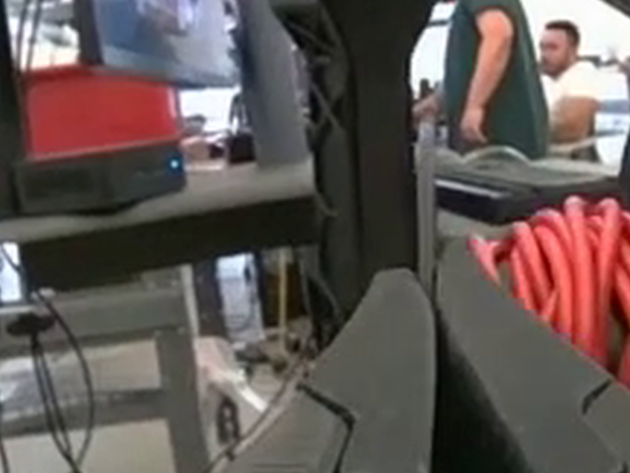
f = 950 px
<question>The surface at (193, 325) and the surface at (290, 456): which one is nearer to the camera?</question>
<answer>the surface at (290, 456)</answer>
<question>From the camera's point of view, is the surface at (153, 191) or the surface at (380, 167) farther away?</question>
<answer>the surface at (153, 191)</answer>
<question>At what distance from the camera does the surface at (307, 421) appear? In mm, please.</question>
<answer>69 millimetres</answer>
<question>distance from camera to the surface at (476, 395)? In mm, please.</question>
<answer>79 millimetres</answer>
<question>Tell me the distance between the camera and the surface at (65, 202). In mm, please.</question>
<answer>847 millimetres</answer>
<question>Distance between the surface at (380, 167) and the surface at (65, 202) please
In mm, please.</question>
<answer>483 millimetres</answer>
